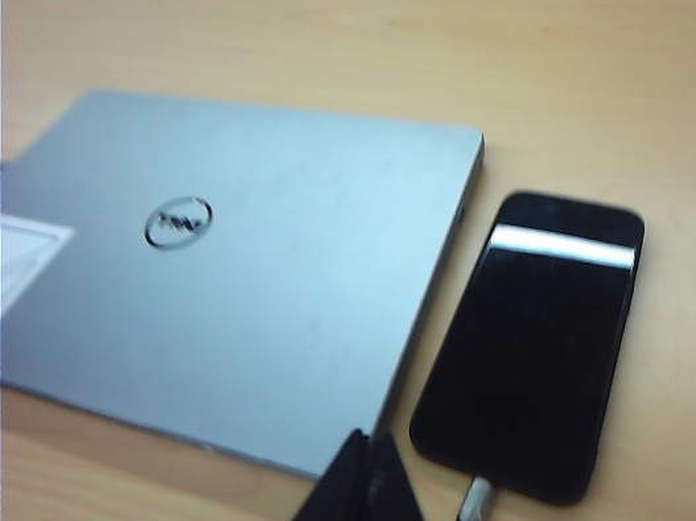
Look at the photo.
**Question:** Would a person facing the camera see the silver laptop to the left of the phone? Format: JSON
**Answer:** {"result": "no"}

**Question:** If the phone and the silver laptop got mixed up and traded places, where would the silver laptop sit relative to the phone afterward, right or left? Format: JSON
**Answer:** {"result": "right"}

